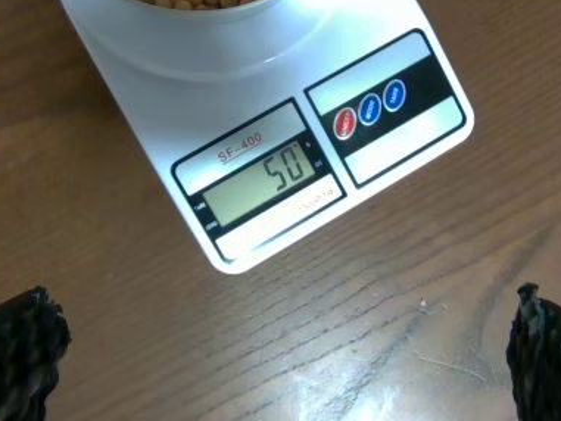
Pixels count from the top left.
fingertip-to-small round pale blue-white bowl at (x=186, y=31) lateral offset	left 4.2 cm
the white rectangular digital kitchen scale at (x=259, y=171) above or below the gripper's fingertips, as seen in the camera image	above
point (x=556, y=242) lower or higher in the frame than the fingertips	higher
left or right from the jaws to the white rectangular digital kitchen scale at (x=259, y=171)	left
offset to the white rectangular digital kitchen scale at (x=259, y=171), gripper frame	left 1.4 cm, down 3.5 cm, forward 13.2 cm
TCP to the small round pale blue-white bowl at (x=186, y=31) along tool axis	12.7 cm
